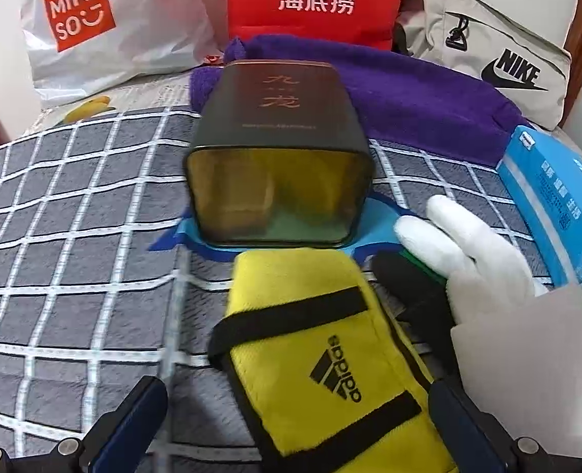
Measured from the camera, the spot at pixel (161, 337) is 12 cm away.
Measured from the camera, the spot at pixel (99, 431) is 6 cm away.
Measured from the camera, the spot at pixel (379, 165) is 21 cm away.
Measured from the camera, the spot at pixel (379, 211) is 18 cm away.
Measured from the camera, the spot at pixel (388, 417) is 9 cm away.
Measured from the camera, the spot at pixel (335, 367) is 10 cm away.
